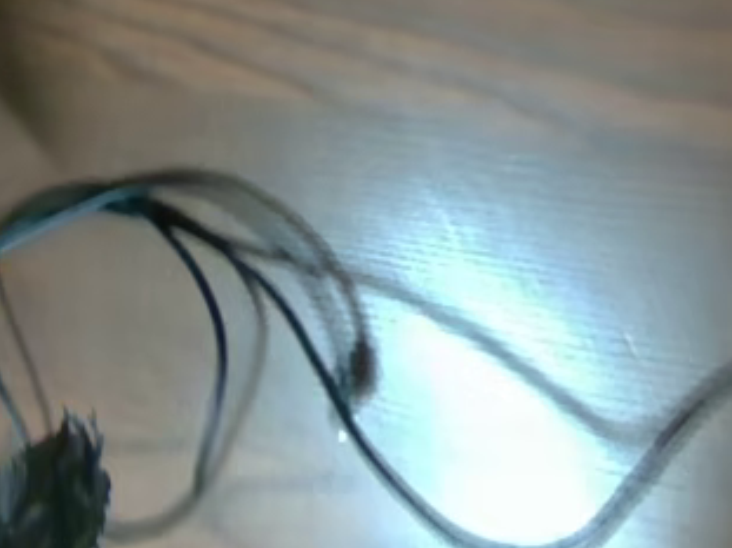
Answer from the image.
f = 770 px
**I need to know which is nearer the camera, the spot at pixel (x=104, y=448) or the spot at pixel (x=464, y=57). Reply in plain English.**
The spot at pixel (x=464, y=57).

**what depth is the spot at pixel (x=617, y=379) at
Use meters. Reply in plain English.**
That's 0.31 meters.

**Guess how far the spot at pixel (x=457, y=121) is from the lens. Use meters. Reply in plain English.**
I'd estimate 0.29 meters.

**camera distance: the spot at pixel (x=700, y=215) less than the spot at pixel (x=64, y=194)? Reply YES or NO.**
YES.

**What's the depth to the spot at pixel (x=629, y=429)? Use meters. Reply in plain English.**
I'd say 0.31 meters.

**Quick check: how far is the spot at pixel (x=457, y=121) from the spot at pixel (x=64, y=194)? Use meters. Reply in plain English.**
I get 0.20 meters.

